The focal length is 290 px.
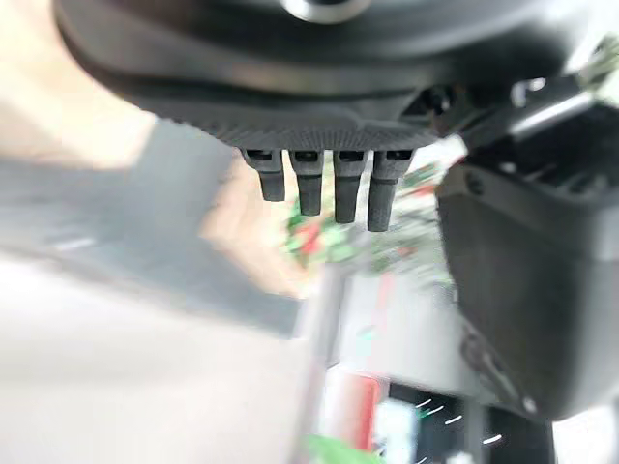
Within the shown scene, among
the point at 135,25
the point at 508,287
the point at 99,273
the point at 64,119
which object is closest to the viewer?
the point at 135,25

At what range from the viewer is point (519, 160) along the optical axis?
52 millimetres

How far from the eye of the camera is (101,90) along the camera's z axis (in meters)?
0.27

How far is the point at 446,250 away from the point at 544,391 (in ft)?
0.13

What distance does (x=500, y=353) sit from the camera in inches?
3.06

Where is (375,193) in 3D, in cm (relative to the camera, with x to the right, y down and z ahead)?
(2.7, -2.5, 15.0)

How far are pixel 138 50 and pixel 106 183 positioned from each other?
427 mm

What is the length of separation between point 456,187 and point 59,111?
1.114ft

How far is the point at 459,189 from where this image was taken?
6.5 cm

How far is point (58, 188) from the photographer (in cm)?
32.9

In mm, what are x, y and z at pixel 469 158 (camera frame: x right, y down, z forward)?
(29, -17, 59)

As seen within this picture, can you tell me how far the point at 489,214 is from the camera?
6.0cm

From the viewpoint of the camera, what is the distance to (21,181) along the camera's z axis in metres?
0.29

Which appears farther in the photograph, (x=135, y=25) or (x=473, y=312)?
(x=473, y=312)

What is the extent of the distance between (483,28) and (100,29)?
0.06 metres

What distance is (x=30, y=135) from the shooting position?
245 mm

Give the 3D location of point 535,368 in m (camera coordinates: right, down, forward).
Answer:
(0.050, 0.030, 0.069)

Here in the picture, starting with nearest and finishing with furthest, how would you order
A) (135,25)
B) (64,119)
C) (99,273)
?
(135,25), (64,119), (99,273)

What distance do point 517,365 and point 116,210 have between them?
1.543 ft

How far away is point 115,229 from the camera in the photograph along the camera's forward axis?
40.1 cm

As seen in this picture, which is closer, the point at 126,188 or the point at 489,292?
the point at 489,292

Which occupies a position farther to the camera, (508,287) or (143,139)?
(143,139)

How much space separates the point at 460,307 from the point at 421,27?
0.07m
